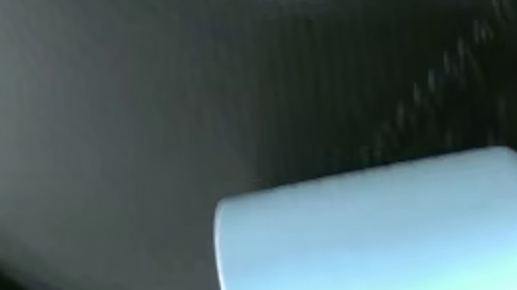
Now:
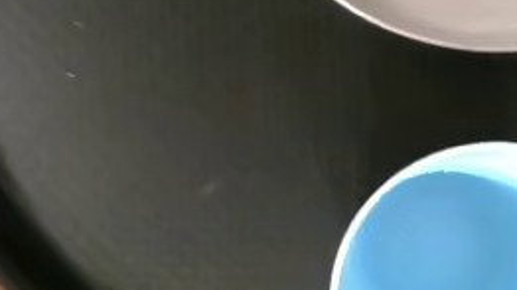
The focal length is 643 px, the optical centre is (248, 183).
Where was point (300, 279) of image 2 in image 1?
[190, 243]
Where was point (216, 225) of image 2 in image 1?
[103, 198]
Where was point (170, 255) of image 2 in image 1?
[68, 230]
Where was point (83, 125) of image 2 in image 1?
out of view
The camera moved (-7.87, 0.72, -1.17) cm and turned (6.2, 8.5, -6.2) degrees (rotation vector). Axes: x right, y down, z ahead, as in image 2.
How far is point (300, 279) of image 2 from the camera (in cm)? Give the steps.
In image 1: (190, 243)
Lens distortion: small
Without the rotation = (190, 243) rotated by (-6.2, -8.5, 6.2) degrees = (80, 304)
Disparity in x = 80 - 300 = -220 px
Pixels from centre = 80 - 248 = -168 px
Depth = (focal length * move right - pixels from centre * move ahead) / disparity = (643 * (-7.87) - (-168) * (-1.17)) / (-220) = (-5060.41 - 196.56) / (-220) = -5256.97 / (-220) = 23.9 cm
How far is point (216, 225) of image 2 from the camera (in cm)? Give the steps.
In image 1: (103, 198)
Lens distortion: small
Without the rotation = (103, 198) rotated by (-6.2, -8.5, 6.2) degrees = (-8, 248)
Disparity in x = -8 - 216 = -224 px
Pixels from centre = -8 - 248 = -256 px
Depth = (focal length * move right - pixels from centre * move ahead) / disparity = (643 * (-7.87) - (-256) * (-1.17)) / (-224) = (-5060.41 - 299.52) / (-224) = -5359.93 / (-224) = 23.9 cm
